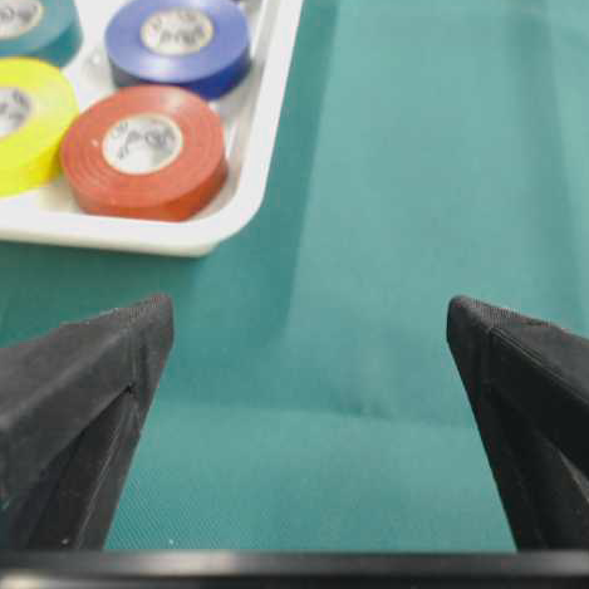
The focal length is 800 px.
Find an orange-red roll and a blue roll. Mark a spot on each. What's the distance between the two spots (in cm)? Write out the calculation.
Orange-red roll: at (142, 156), depth ≈ 36.4 cm
Blue roll: at (181, 37), depth ≈ 41.0 cm
Difference in the image plane ≈ 7.0 cm
Depth difference = 41.0 - 36.4 = 4.6 cm
Straight-line distance = sqrt(difference in the image plane^2 + depth difference^2) = sqrt(7.0^2 + 4.6^2) = 8.4 cm
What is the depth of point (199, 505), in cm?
28.7
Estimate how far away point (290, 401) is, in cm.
31.0
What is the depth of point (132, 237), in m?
0.311
